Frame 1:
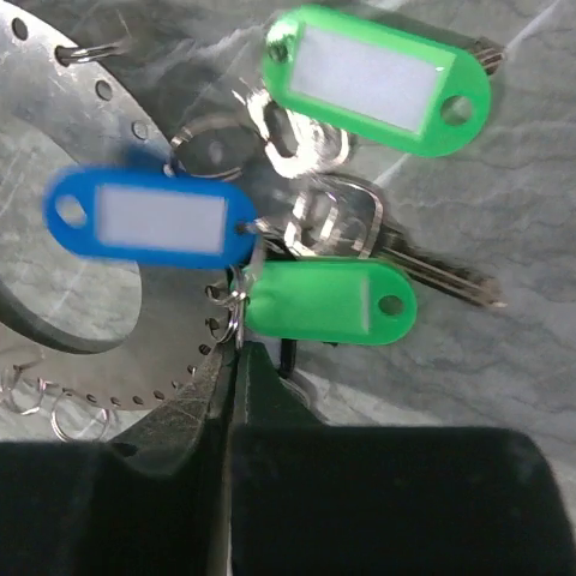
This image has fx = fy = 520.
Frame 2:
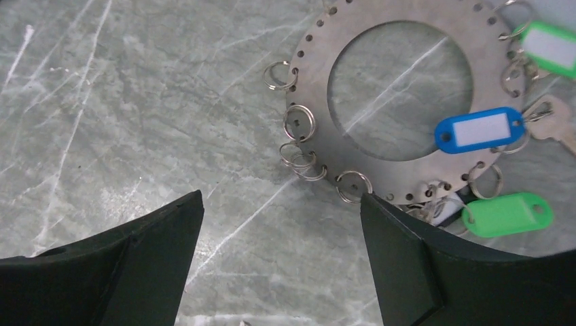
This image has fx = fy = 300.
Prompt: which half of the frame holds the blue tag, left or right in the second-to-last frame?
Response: Left.

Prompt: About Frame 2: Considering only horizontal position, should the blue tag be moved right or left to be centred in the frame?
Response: Left.

